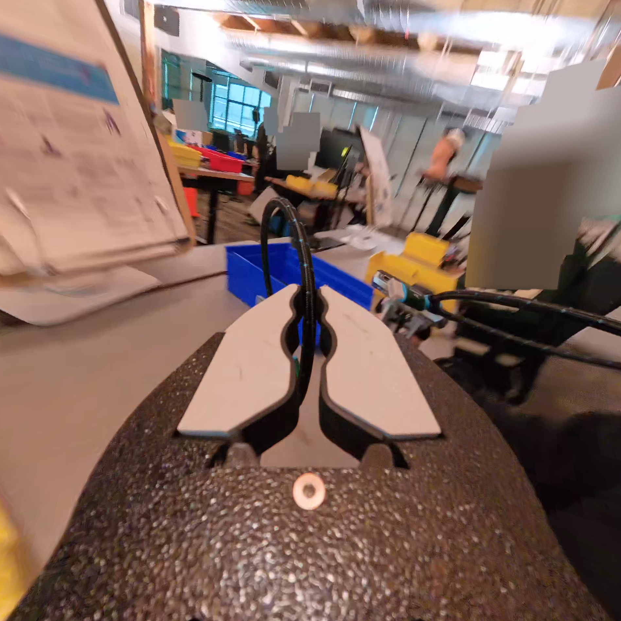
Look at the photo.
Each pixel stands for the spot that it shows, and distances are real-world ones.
Distance between pixel (501, 99) and pixel (588, 334) please
Answer: Straight-line distance, pixel (501, 99) to pixel (588, 334): 3.80 metres.
Not the pixel distance, the real one: how far is pixel (272, 454) from pixel (552, 40)?
Answer: From pixel (272, 454) to pixel (552, 40) it is 4.60 metres.
Tell me how far it is between pixel (376, 218) and pixel (91, 284).
Answer: Pixel (376, 218) and pixel (91, 284) sit about 1.14 metres from each other.
Tell me the distance from the viewpoint to pixel (91, 284).
Answer: The camera's distance to pixel (91, 284) comes out to 0.49 metres.
Please report the distance between the lens and pixel (501, 99).
Answer: The estimated depth of pixel (501, 99) from the camera is 4.17 metres.
depth from camera for pixel (376, 218)
Answer: From where the picture was taken, pixel (376, 218) is about 1.27 metres away.
